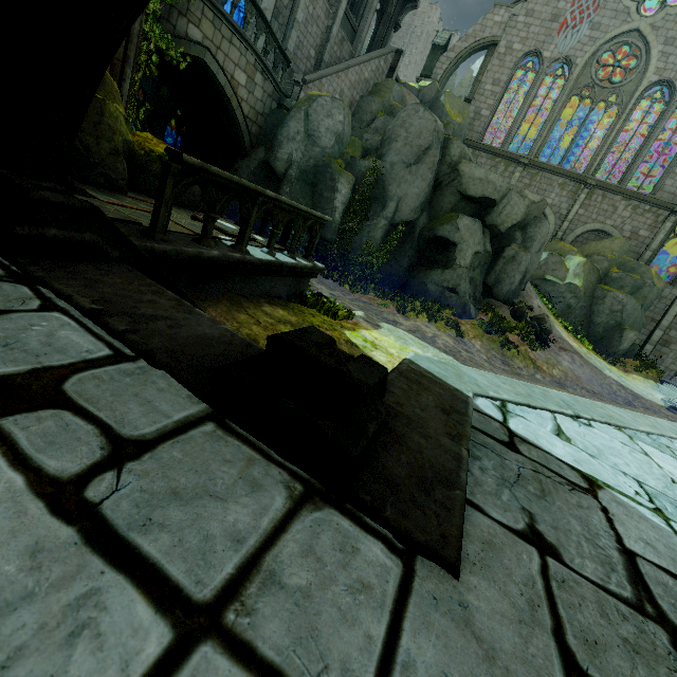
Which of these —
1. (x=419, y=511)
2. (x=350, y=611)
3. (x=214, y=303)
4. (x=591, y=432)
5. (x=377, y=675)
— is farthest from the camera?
(x=214, y=303)

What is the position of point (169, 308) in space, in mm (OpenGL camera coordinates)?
(-1101, 197, -2209)

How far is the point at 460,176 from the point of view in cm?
1548

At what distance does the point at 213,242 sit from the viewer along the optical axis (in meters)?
4.41

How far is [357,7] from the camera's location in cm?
2092

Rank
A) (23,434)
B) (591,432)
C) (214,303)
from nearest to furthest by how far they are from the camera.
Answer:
(23,434) → (591,432) → (214,303)

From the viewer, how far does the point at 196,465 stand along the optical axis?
3.94ft

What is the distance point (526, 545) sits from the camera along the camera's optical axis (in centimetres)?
153

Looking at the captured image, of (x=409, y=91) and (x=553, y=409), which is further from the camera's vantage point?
(x=409, y=91)

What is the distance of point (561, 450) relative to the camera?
283cm

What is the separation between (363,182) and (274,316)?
12.2 m

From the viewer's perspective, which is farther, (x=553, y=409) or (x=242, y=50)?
(x=242, y=50)

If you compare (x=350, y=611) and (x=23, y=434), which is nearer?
(x=350, y=611)

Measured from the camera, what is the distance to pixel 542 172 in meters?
26.1

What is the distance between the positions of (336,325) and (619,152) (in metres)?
48.8

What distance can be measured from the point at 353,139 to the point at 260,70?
4.79 metres

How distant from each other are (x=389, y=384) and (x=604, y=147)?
32332 millimetres

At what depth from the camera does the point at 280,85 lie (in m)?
14.2

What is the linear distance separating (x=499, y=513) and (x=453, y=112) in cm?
3091

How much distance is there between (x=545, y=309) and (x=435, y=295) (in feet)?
30.9

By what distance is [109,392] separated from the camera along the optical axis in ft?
4.44

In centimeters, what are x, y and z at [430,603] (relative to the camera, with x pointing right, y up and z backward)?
(29, -84, -107)

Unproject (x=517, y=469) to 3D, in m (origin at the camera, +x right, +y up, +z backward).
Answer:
(1.16, -0.84, -2.19)
